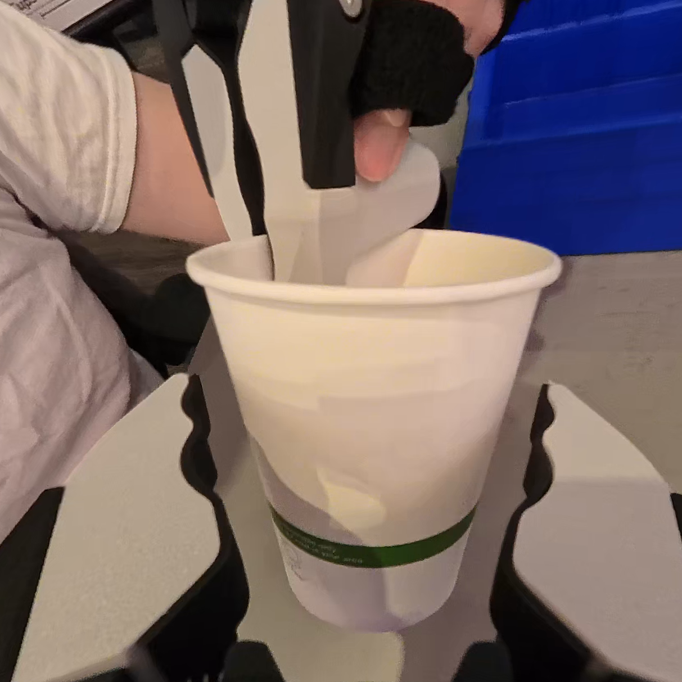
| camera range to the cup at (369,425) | 9.5 centimeters |
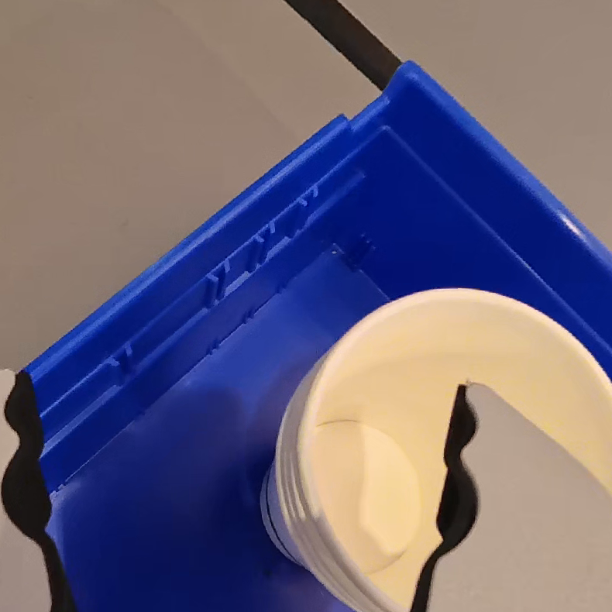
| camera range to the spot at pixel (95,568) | 24.1 centimeters |
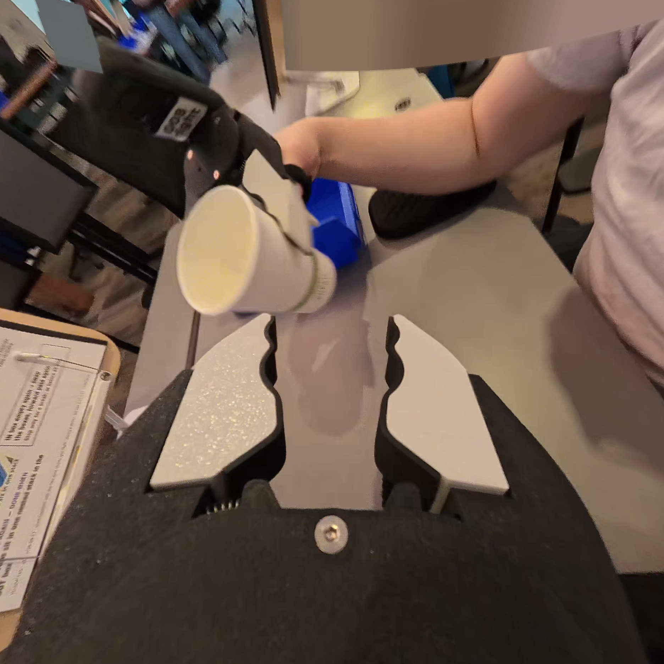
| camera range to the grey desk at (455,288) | 37.1 centimeters |
